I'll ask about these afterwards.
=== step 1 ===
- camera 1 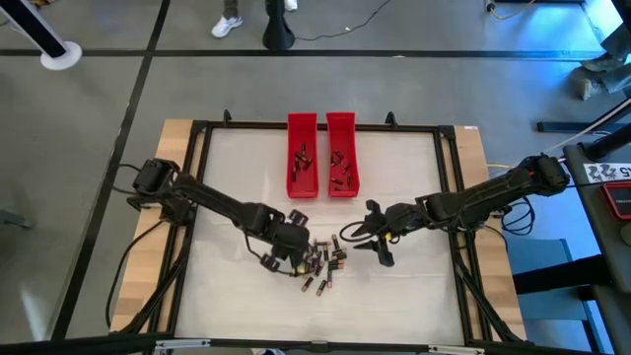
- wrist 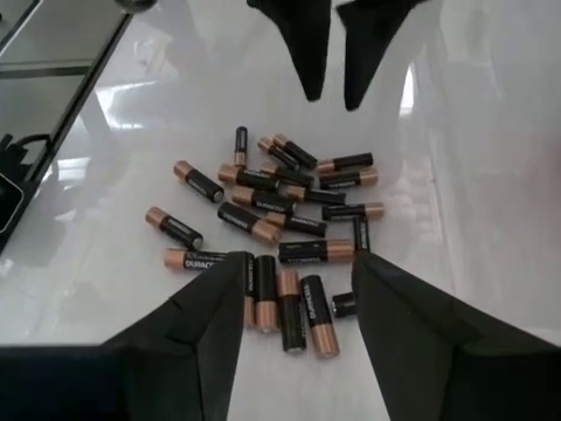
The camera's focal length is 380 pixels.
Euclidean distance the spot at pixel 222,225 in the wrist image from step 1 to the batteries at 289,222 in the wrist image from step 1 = 52 mm
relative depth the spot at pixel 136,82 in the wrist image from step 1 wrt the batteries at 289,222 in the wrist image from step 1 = 130 mm
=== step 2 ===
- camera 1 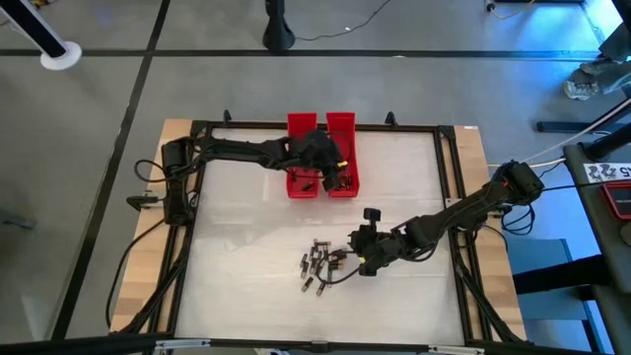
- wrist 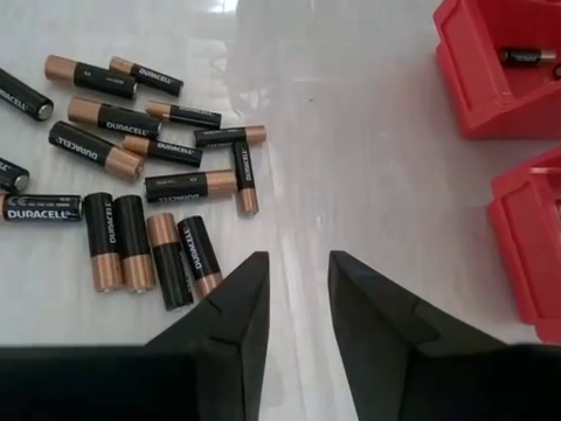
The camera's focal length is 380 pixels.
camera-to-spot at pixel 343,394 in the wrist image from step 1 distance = 212 mm
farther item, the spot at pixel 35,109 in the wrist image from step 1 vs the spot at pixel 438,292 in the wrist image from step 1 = the spot at pixel 35,109 in the wrist image from step 1
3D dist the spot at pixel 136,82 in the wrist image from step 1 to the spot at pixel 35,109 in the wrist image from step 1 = 1339 mm
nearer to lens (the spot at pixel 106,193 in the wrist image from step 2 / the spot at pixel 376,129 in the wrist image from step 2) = the spot at pixel 106,193 in the wrist image from step 2
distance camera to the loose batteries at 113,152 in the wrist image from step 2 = 193 mm
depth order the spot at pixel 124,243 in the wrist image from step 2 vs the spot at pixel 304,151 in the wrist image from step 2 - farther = the spot at pixel 304,151 in the wrist image from step 2
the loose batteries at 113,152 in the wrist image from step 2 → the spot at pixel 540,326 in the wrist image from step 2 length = 247 mm
